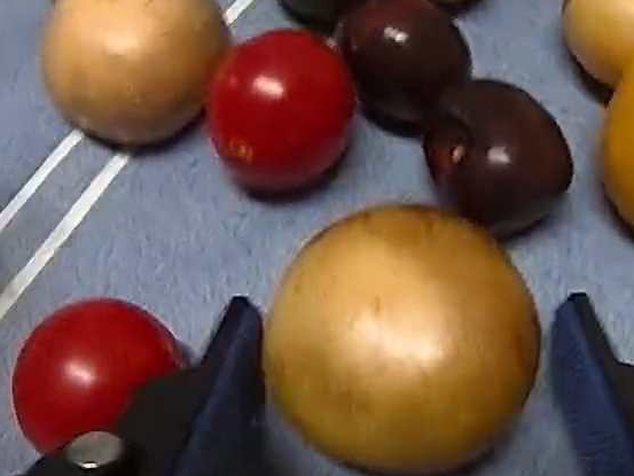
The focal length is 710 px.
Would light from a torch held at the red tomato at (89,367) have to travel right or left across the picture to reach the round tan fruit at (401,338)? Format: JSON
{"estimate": "right"}
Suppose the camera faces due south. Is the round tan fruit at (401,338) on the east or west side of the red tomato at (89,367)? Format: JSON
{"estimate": "west"}
